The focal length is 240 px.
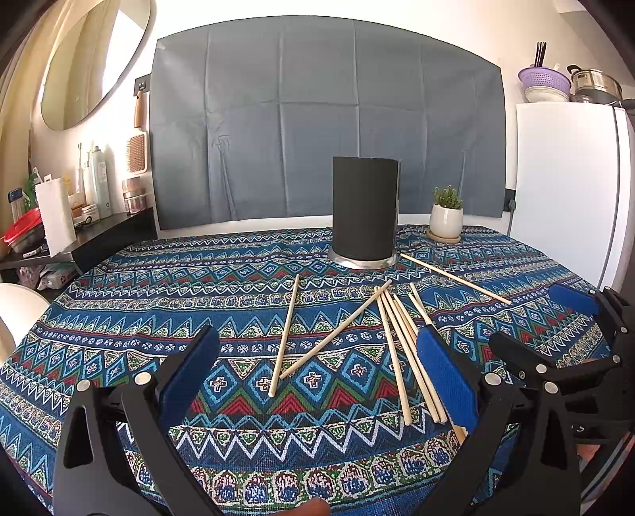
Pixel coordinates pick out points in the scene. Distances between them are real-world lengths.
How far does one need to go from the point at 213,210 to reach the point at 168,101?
0.359 metres

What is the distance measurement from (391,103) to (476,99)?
0.346m

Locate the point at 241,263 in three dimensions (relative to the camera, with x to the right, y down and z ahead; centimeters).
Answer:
(-12.1, 0.8, 38.5)

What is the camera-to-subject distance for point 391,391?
0.526ft

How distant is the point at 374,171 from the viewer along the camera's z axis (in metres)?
0.314

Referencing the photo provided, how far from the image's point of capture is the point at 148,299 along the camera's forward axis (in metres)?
0.271

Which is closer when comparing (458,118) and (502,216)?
(458,118)

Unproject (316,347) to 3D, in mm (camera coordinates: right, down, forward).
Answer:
(0, 78, 204)

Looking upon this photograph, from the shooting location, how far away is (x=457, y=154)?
2.063 feet

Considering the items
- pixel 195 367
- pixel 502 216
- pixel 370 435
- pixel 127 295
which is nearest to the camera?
pixel 195 367

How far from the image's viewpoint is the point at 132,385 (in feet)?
0.178

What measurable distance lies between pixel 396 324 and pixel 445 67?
0.800 m

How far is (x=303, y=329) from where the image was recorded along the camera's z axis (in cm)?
23.4

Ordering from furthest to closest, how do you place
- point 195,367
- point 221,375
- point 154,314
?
point 154,314, point 221,375, point 195,367

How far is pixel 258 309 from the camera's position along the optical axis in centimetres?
26.5

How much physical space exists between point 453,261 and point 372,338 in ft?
0.840

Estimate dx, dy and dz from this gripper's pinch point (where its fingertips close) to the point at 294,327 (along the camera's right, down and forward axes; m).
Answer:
(-0.022, 0.034, 0.105)

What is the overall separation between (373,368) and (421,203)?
0.622 meters

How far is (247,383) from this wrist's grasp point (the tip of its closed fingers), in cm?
9.1

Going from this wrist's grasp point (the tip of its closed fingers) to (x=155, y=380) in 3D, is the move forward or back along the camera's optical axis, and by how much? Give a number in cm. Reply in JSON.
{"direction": "back", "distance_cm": 6.9}

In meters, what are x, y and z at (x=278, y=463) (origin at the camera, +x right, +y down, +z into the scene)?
(-0.023, 0.123, 0.108)

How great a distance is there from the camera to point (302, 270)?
0.357 m

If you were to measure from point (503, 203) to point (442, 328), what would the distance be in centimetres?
80.8

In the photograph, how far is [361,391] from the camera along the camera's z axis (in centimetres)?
16.1

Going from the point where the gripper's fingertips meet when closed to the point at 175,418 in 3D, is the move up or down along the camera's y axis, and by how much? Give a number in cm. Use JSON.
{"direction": "down", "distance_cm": 1.9}

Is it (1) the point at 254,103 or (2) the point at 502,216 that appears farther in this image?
(2) the point at 502,216

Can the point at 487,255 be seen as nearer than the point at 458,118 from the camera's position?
Yes
